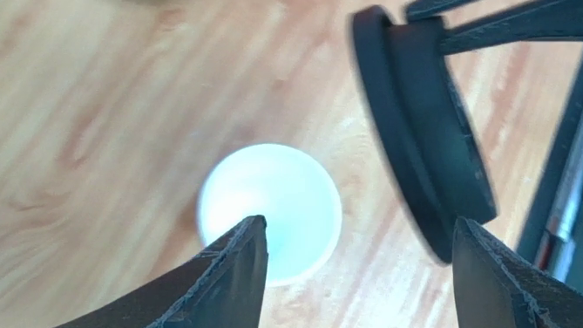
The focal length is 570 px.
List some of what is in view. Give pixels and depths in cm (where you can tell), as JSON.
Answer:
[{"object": "white-lined cup", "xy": [270, 209]}, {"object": "lid", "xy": [424, 138], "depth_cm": 14.9}]

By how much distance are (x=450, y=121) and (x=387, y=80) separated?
0.068ft

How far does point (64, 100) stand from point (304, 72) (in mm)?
186

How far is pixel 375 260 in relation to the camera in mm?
466

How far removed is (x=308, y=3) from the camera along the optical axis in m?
0.50

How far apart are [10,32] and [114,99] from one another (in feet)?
0.28

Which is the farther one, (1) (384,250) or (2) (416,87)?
(1) (384,250)

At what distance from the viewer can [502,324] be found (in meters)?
0.09

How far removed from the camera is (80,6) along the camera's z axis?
0.45 meters

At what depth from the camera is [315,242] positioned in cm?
36.7

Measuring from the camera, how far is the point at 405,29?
16.2 centimetres

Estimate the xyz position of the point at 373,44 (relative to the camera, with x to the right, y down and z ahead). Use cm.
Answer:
(2.3, -3.3, 15.5)

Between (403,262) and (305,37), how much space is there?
0.690 feet

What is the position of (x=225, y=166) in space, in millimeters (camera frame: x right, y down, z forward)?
(-40, 1, 359)

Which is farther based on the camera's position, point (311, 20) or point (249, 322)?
point (311, 20)

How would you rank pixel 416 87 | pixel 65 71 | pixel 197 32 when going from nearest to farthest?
pixel 416 87
pixel 65 71
pixel 197 32

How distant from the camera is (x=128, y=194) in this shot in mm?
428

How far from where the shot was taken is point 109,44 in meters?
0.45
